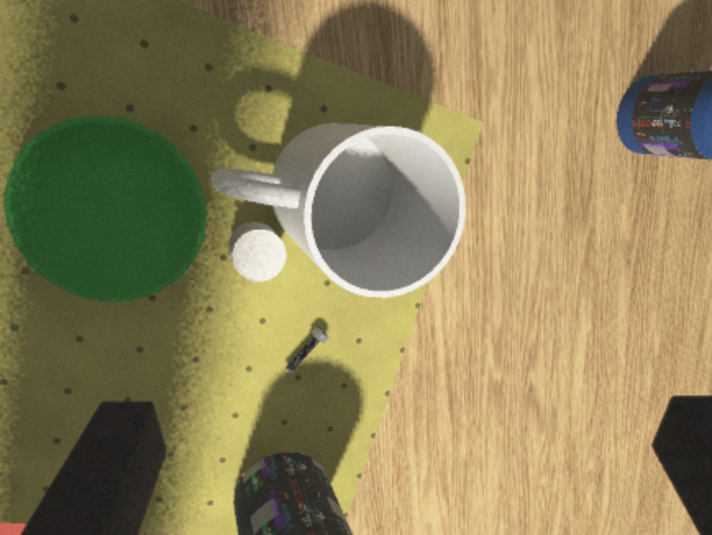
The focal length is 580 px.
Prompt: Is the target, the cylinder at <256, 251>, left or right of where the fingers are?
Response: left

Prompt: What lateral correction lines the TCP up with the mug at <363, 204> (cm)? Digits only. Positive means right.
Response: -0.7

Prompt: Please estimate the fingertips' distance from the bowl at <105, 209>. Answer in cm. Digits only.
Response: 25.9

